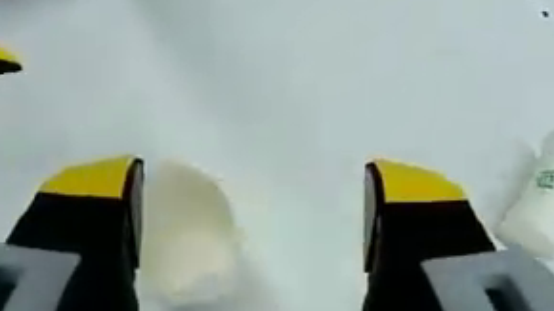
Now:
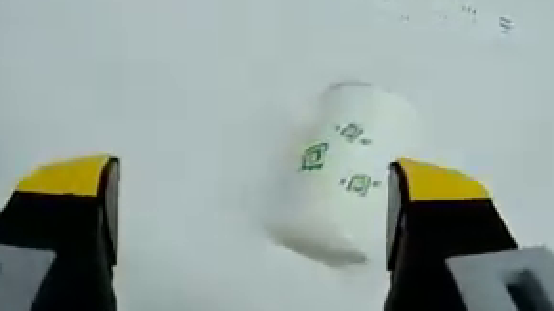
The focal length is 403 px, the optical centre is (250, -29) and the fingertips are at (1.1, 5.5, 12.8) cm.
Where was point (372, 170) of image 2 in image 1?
out of view
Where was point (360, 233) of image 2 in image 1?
out of view
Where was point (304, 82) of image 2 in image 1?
[531, 117]
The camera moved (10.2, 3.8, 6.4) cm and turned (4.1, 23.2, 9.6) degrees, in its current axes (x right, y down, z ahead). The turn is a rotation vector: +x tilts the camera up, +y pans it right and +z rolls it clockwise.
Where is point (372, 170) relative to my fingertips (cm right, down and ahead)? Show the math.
Match in image 1: out of view, so can't triangulate
Depth ≈ 18.8 cm
Right of the camera ≈ 6.5 cm
Down from the camera ≈ 10.6 cm
Offset = (right, down, depth) - fingertips = (6.5, 10.6, 18.8) - (1.1, 5.5, 12.8) = (5.4, 5.1, 6.0) cm
Would the fingertips close on that exact spot? no
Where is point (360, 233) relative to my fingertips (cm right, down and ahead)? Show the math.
Match in image 1: out of view, so can't triangulate
Depth ≈ 16.9 cm
Right of the camera ≈ 5.6 cm
Down from the camera ≈ 13.4 cm
Offset = (right, down, depth) - fingertips = (5.6, 13.4, 16.9) - (1.1, 5.5, 12.8) = (4.5, 7.9, 4.1) cm
Would the fingertips close on that exact spot? no
